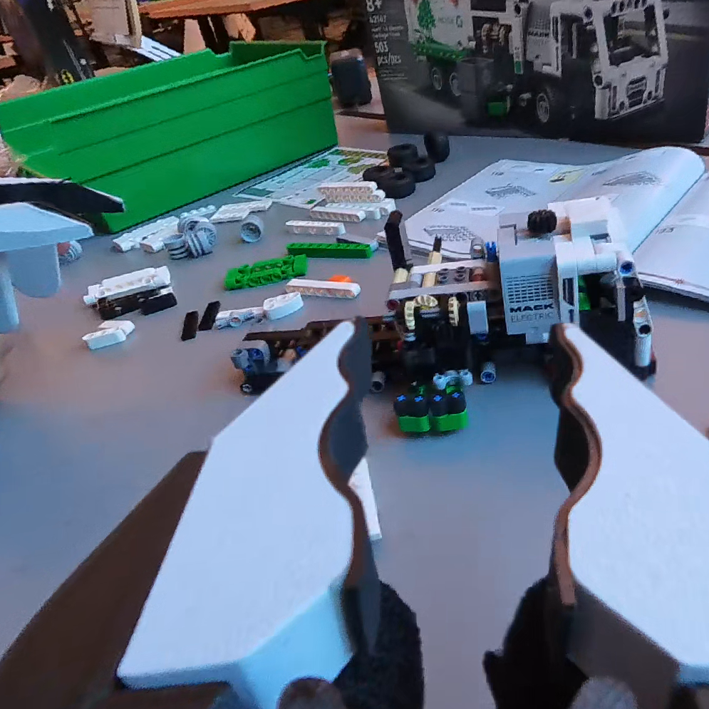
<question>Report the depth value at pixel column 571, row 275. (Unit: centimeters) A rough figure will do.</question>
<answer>23 centimeters</answer>
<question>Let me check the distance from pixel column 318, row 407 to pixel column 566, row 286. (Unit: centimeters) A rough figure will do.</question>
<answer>16 centimeters</answer>
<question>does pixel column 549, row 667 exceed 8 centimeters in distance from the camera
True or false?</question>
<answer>True</answer>
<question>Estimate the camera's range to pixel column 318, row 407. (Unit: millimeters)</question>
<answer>105 millimeters</answer>
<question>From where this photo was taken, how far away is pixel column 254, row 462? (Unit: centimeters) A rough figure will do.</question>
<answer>9 centimeters</answer>
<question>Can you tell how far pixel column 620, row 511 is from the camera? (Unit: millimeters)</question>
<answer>74 millimeters</answer>
